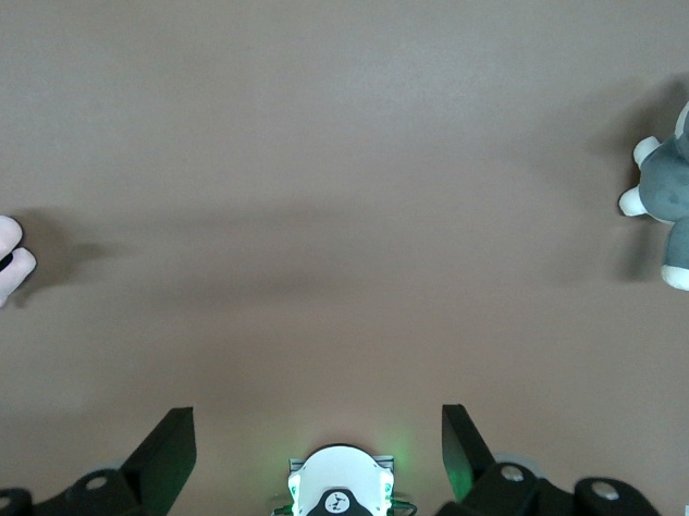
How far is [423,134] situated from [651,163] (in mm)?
300

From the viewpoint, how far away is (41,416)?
734 millimetres

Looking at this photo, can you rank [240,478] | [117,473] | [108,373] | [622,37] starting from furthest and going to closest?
[240,478]
[108,373]
[622,37]
[117,473]

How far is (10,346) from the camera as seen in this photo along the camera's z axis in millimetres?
696

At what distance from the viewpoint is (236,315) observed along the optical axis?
0.674 metres

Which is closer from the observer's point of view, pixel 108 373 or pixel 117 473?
pixel 117 473

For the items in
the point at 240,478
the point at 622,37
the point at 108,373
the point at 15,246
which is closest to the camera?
the point at 622,37

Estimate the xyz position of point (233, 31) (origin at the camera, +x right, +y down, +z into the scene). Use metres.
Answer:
(-0.148, -0.303, 0.559)

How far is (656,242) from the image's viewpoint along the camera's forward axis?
24.73 inches

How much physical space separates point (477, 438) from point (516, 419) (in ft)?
2.259

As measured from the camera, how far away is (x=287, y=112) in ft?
1.927

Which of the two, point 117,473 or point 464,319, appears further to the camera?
point 464,319

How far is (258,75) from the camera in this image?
574 millimetres

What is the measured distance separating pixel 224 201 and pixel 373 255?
236 mm

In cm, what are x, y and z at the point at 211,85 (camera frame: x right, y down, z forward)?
(-18.3, -23.8, 57.9)

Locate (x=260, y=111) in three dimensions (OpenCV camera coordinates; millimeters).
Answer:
(-117, -204, 587)

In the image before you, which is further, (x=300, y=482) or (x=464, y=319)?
(x=300, y=482)

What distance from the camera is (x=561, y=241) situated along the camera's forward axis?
2.071ft

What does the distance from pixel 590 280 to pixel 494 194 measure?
0.209m

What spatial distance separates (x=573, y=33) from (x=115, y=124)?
0.638 meters

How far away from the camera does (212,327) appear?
2.233 feet

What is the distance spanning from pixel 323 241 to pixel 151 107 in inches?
12.07

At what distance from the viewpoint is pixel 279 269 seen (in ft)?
2.137
